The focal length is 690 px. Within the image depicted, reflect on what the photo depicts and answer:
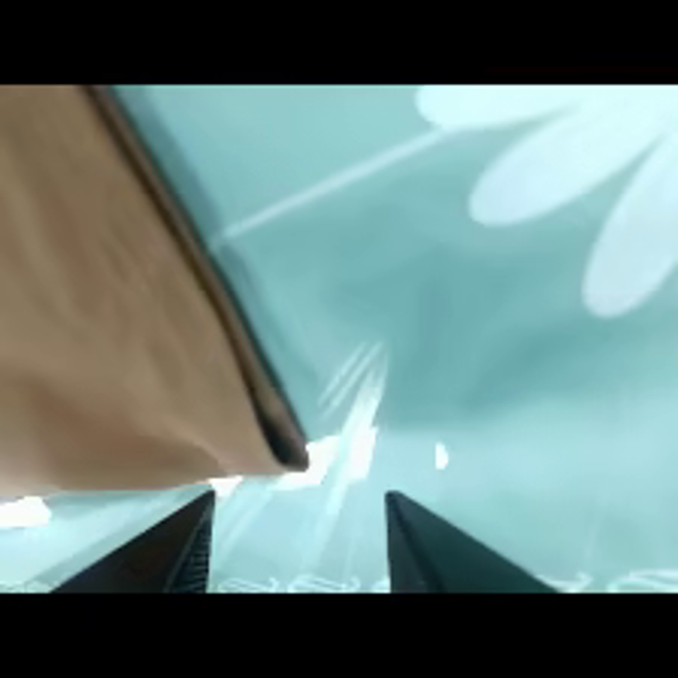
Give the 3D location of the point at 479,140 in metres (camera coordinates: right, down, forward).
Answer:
(0.035, -0.045, 0.132)

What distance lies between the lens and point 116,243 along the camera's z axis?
193 millimetres

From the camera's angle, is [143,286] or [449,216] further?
[143,286]

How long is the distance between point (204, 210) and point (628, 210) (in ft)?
0.31

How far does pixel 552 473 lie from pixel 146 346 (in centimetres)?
12.0

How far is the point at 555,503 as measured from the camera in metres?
0.18

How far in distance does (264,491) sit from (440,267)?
110 mm

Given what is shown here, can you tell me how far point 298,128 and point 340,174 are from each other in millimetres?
13

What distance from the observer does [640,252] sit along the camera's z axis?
0.13 meters

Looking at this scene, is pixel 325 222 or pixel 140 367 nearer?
pixel 325 222

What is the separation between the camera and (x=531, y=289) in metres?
0.14

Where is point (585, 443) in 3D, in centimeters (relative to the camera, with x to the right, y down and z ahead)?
(6.9, 1.6, 16.3)

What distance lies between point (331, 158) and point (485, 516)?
107 mm

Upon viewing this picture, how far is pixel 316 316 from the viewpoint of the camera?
0.18 m

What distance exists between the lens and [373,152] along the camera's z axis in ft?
0.47

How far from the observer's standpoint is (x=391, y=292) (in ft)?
0.53

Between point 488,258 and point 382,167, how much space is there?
2.9 cm

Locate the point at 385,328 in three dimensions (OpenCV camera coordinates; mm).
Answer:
(22, -12, 168)

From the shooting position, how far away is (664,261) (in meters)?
0.13

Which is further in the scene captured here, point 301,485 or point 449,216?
point 301,485

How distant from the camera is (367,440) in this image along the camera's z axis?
0.20m
